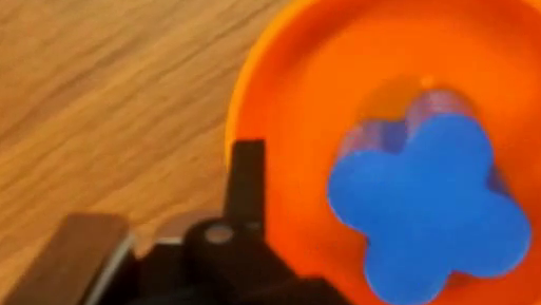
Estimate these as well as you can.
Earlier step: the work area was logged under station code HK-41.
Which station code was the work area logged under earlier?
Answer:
The work area was logged under station code HK-41.
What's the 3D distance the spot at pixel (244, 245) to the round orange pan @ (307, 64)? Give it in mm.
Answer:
91
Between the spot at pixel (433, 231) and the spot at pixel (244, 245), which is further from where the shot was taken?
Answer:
spot at pixel (433, 231)
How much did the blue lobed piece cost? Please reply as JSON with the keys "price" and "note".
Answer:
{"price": null, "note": "The price can't be told from the photo."}
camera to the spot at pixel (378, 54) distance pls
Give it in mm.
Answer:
198
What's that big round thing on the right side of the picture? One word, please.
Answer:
Dish
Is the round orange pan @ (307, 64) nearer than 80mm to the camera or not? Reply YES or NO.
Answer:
NO
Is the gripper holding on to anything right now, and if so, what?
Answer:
It doesn't appear to be holding anything.
